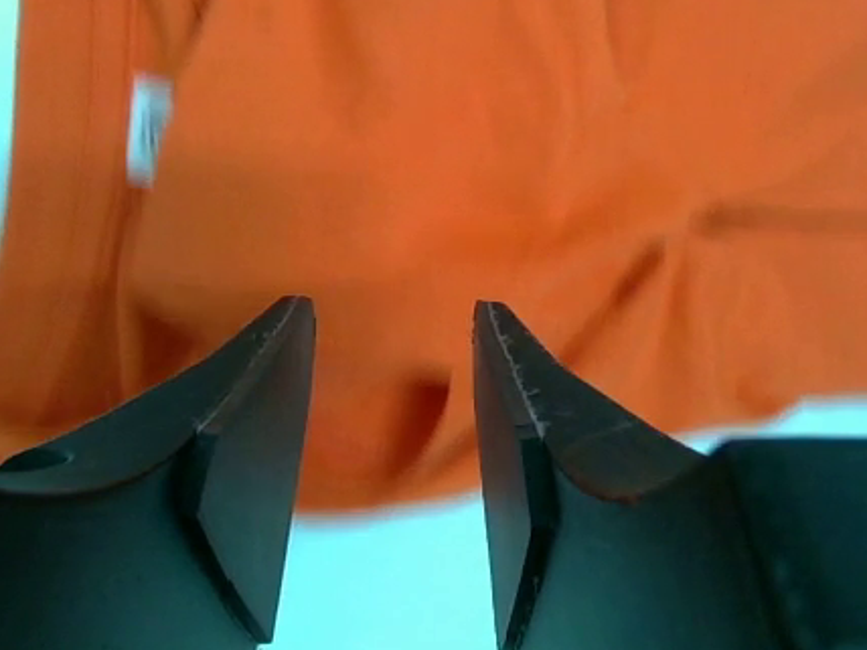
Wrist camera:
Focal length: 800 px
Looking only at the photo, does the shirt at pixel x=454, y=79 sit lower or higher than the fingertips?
higher
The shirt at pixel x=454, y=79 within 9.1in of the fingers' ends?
yes
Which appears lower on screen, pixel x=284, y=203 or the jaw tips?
the jaw tips
